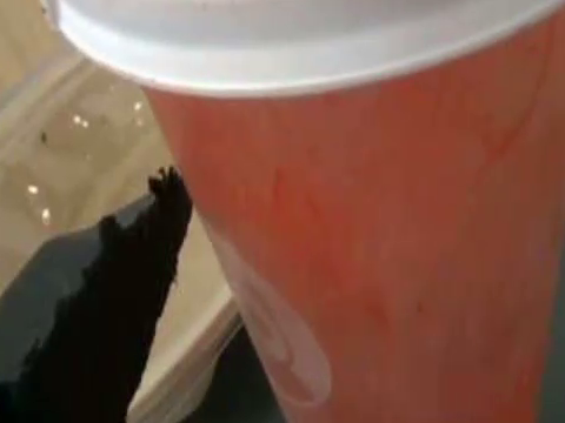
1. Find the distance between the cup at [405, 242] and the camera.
Estimated at 75 millimetres.
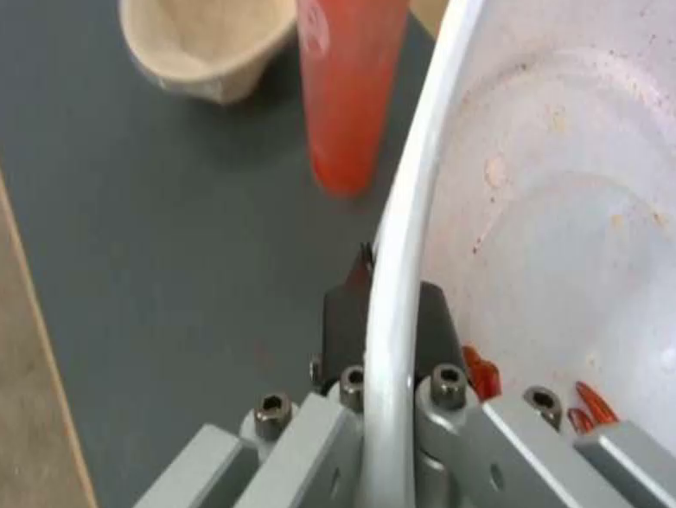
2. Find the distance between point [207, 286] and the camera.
Estimated at 326 millimetres.
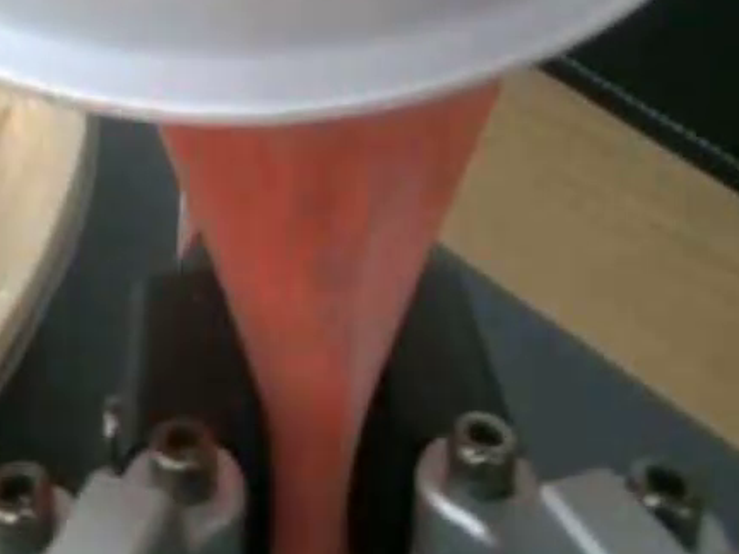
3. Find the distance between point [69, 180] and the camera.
Estimated at 220 millimetres.
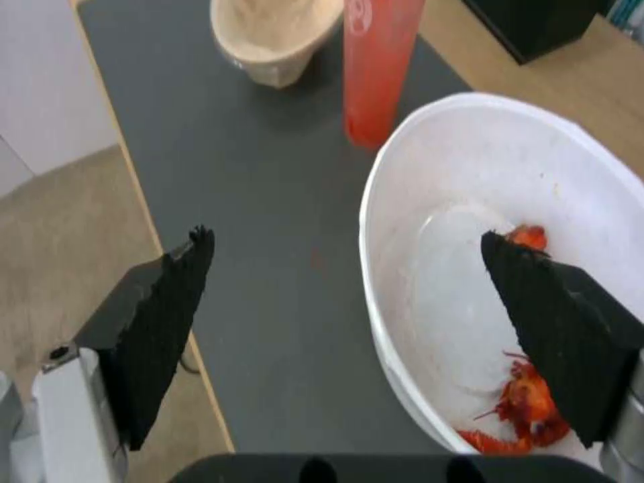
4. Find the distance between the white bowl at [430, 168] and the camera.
Estimated at 313 millimetres.
